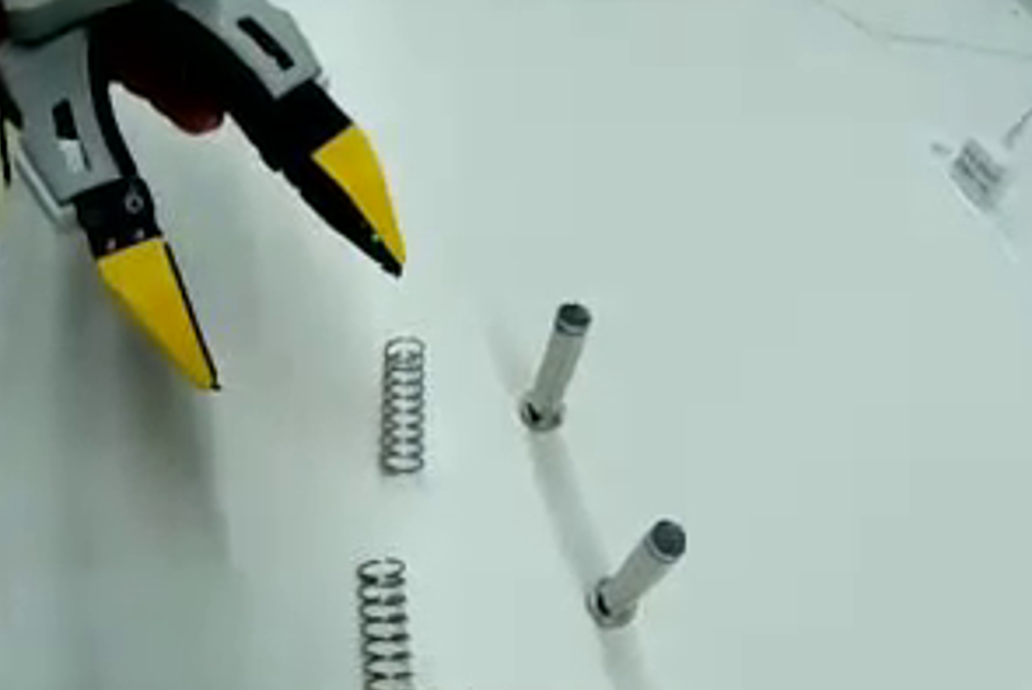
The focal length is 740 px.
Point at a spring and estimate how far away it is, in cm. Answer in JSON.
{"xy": [404, 355], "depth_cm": 27.3}
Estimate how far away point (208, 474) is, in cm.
24.7
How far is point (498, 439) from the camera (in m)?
0.27
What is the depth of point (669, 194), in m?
0.36
